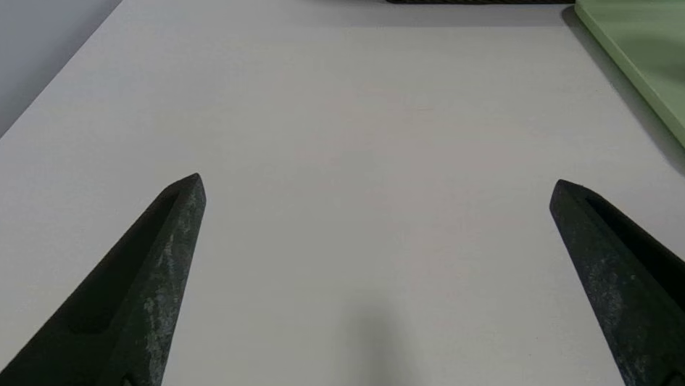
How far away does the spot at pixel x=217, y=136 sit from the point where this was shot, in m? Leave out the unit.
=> 0.297
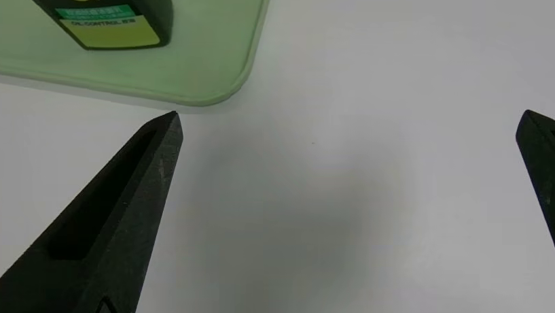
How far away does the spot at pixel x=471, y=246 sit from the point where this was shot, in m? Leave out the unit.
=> 0.247
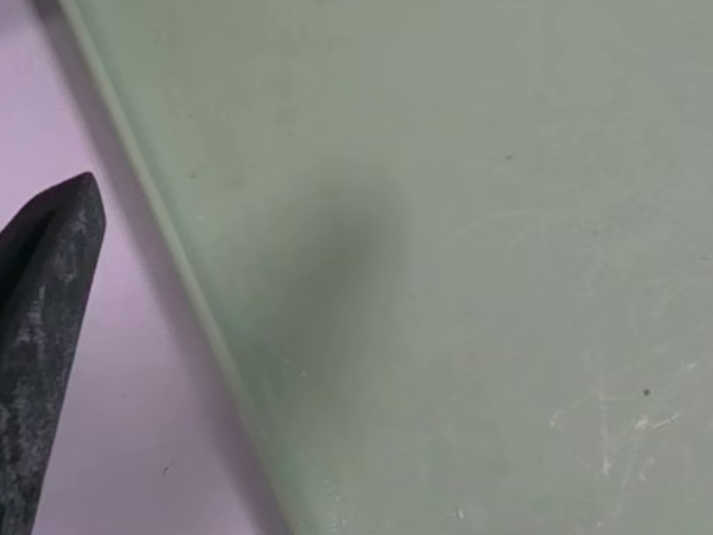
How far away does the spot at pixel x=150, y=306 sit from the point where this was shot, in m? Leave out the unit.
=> 0.197
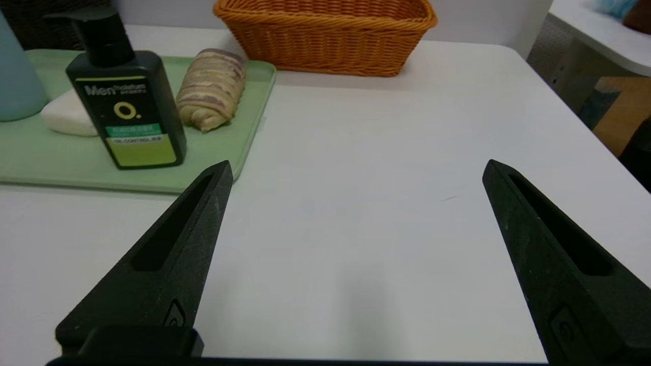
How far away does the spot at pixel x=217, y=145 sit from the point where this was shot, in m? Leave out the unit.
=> 0.349
